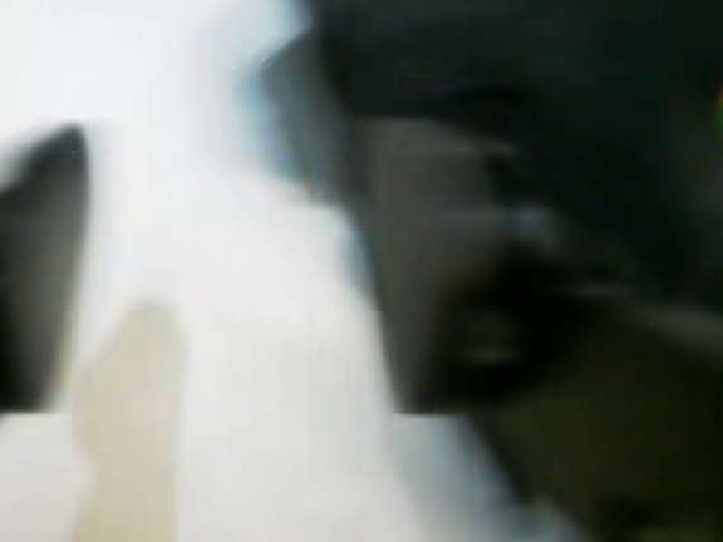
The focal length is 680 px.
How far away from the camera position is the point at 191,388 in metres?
0.180

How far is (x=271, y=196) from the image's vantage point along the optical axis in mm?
188

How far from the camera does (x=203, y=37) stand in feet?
0.577

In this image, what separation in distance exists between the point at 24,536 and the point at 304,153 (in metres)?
0.122

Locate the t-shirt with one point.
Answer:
[559,1]

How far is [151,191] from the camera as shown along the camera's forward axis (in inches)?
6.76

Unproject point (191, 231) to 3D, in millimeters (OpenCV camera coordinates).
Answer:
(-46, -10, 178)

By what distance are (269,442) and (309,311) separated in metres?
0.037

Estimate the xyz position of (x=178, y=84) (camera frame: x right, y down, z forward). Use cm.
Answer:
(-4.9, -5.0, 17.3)

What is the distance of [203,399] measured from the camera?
0.182 m

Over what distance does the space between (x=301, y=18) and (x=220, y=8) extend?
0.081 feet

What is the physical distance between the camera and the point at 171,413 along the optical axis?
0.583ft

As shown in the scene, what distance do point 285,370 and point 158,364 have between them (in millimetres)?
36

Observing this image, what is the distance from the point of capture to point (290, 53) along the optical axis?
0.618 feet

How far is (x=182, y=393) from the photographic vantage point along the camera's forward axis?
17.9cm
